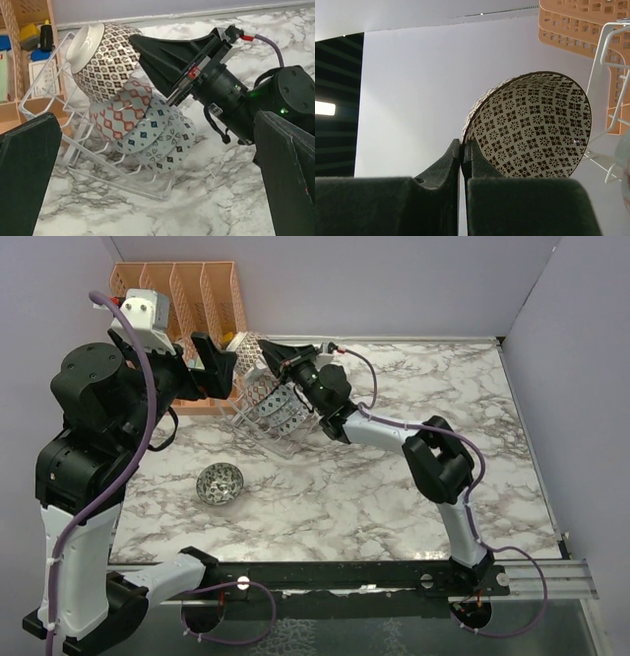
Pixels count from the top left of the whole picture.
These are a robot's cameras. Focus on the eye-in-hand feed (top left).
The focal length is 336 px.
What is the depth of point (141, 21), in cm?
86.3
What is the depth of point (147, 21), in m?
0.865
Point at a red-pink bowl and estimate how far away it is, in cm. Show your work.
Location: (123, 111)
Opposite edges: (95, 128), (151, 91)
Apparent size = √((151 − 95)² + (128 − 91)²) = 67 px
True size ≈ 10.0 cm
Distance from the camera = focal length × true size ÷ apparent size = 336 × 10.0 ÷ 67 = 50.1 cm
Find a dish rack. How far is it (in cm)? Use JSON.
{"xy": [54, 99], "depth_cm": 62.3}
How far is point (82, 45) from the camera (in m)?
0.409
